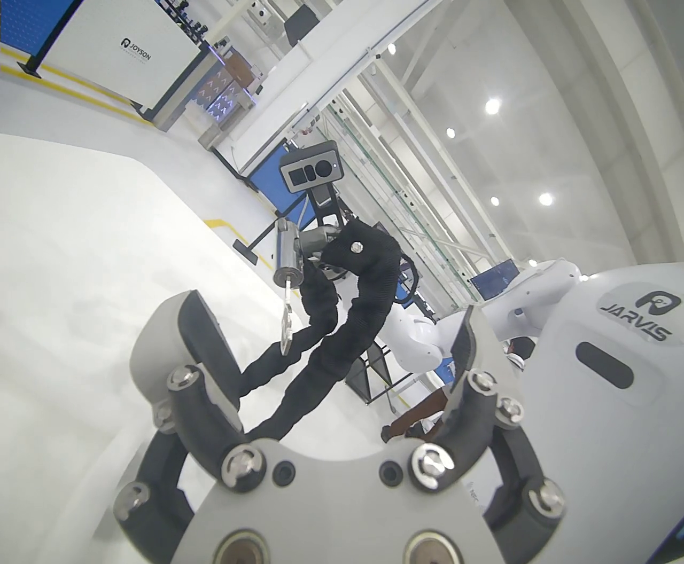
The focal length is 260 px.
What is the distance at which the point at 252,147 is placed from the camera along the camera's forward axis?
158.19 inches

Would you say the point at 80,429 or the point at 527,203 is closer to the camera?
the point at 80,429

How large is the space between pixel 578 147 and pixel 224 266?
4736mm

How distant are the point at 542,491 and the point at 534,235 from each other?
17.951 feet

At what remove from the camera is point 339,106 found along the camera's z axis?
4.557 metres

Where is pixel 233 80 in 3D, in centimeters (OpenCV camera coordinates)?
(-139.4, -288.1, 332.2)

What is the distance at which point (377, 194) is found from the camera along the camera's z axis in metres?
5.204

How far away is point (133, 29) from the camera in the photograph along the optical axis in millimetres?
1953

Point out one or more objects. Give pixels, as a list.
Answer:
- lock [289, 255]
- key [286, 325]
- keyhole [286, 277]

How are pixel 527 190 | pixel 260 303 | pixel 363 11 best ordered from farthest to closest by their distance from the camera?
pixel 527 190, pixel 363 11, pixel 260 303

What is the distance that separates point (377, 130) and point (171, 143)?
3519 mm

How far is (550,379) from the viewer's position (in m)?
0.297

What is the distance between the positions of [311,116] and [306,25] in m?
1.124

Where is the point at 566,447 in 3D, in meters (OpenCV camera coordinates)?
(0.236, 0.160, 0.242)

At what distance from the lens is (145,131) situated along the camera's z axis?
257.5cm

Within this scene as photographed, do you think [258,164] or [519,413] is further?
[258,164]

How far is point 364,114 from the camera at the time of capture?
15.176 feet

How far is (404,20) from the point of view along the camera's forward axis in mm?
3135
